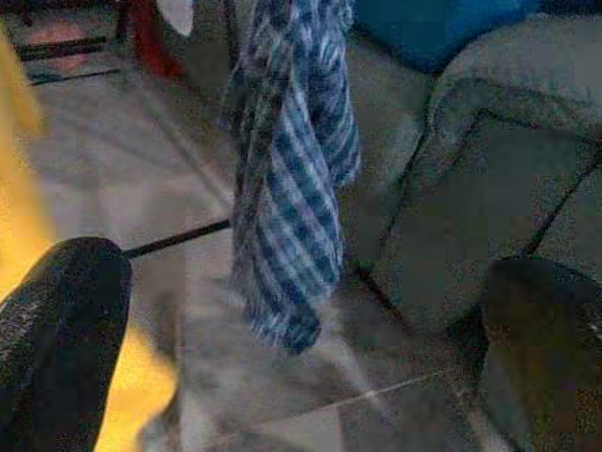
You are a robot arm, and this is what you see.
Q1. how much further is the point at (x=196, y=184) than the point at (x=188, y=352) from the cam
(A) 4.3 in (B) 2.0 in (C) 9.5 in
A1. C

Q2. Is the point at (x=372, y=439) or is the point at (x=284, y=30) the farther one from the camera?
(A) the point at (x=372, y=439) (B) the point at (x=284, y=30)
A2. A

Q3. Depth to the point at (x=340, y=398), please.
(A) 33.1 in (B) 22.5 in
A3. A

